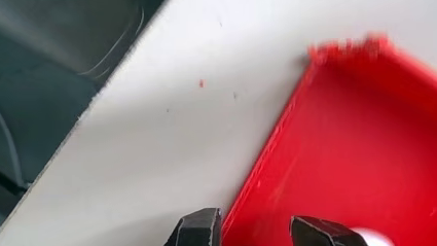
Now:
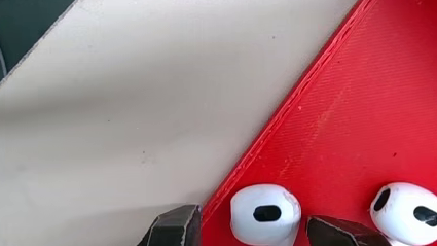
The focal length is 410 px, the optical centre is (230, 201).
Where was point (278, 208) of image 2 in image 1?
out of view
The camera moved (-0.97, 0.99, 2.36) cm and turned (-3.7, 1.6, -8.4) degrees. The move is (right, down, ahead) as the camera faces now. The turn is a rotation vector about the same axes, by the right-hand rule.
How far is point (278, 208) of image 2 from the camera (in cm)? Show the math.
Same point in image 1: out of view, so can't triangulate
Estimated depth ≈ 9.9 cm
